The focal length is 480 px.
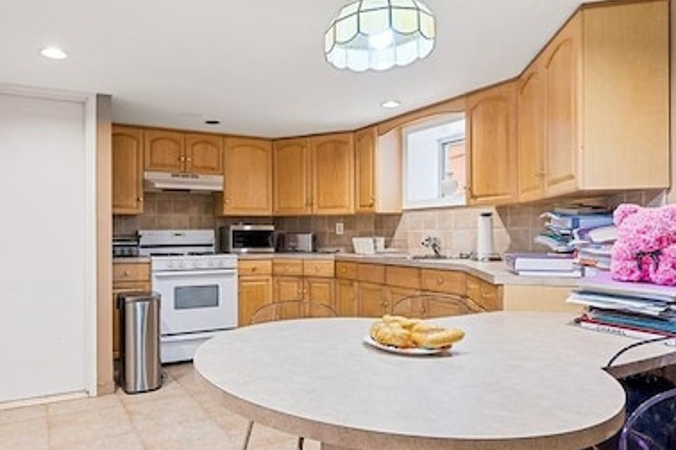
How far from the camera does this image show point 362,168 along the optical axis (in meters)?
4.39

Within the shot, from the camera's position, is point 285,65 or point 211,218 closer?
point 285,65

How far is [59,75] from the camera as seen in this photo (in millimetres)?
2594

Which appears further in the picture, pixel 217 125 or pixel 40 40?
pixel 217 125

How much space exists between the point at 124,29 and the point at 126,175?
1.96 metres

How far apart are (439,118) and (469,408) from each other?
308cm

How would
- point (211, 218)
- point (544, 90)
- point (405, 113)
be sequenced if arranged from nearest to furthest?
point (544, 90)
point (405, 113)
point (211, 218)

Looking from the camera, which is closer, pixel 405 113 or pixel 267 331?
pixel 267 331

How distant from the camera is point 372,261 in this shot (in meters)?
3.85

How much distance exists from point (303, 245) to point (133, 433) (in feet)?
8.92

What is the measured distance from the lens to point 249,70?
107 inches

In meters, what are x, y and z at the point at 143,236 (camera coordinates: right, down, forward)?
(-1.80, 0.11, 4.15)

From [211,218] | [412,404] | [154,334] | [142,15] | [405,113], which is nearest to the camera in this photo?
[412,404]

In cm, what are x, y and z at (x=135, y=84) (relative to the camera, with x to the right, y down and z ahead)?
(-128, -89, 284)

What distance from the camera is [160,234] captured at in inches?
168

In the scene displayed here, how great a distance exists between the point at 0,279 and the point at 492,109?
328cm

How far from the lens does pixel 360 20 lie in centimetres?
126

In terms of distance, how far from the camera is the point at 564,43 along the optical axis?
2.39m

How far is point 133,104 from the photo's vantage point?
10.7 ft

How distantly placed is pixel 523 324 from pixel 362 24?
46.4 inches

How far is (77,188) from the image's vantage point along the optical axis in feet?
9.53

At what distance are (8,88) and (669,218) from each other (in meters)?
3.33

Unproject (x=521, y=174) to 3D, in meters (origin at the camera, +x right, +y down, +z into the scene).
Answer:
(1.02, -0.29, 3.01)
